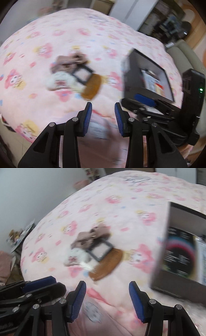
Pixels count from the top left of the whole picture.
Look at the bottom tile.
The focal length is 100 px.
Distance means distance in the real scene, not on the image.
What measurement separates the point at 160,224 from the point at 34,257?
0.547 meters

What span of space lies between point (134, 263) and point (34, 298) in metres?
0.235

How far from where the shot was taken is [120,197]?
45.9cm

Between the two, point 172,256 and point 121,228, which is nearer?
point 172,256

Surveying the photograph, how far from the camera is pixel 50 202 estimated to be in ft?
5.209

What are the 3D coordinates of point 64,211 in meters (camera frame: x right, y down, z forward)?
(-0.277, -0.290, 0.596)

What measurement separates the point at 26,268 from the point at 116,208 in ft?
1.622

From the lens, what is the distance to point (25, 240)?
0.589m

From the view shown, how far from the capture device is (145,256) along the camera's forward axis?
247 millimetres

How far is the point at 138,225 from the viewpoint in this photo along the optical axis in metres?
0.322

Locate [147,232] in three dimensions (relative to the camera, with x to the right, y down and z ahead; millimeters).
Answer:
(148, -66, 292)

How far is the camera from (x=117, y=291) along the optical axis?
21.7 cm

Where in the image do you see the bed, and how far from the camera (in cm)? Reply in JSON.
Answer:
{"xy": [124, 202], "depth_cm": 43.0}

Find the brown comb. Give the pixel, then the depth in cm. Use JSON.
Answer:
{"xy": [107, 265], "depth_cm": 26.6}

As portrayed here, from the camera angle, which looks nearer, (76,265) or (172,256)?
(172,256)

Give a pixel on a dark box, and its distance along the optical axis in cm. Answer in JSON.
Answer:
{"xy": [178, 286], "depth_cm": 12.6}

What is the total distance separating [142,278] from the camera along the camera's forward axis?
21.4 cm

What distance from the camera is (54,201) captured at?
1653 millimetres

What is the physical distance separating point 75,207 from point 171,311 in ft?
2.102

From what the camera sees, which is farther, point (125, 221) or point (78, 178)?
point (78, 178)
